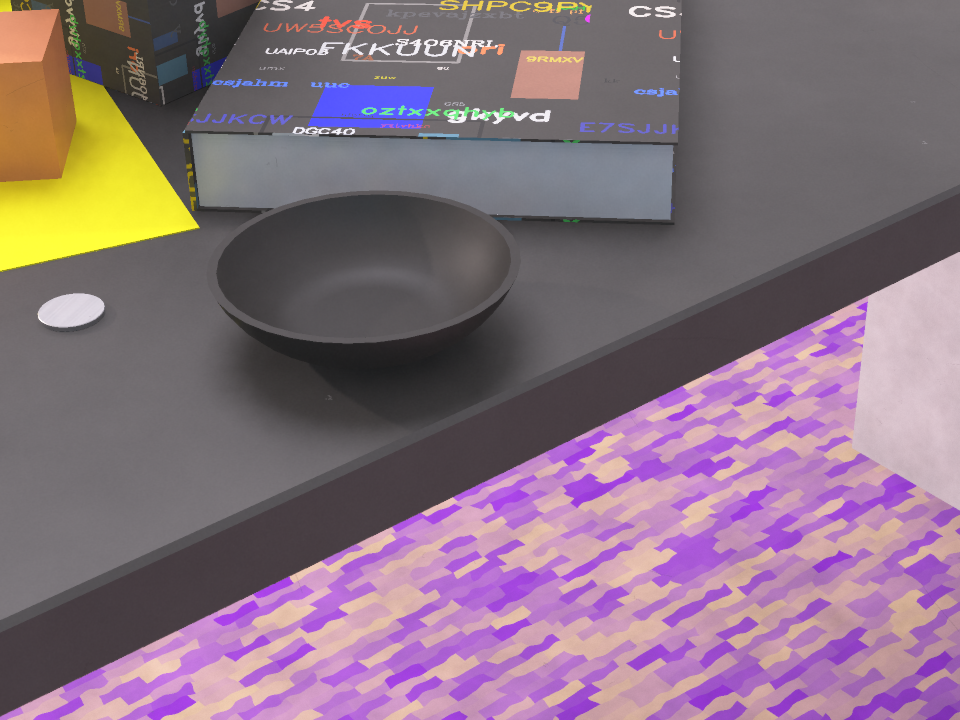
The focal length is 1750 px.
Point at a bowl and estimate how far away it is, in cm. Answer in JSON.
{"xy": [364, 276], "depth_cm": 57.2}
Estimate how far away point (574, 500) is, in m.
1.629
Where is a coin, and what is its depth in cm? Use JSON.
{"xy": [71, 312], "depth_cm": 56.2}
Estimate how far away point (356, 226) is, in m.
0.579
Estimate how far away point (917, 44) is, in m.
0.739
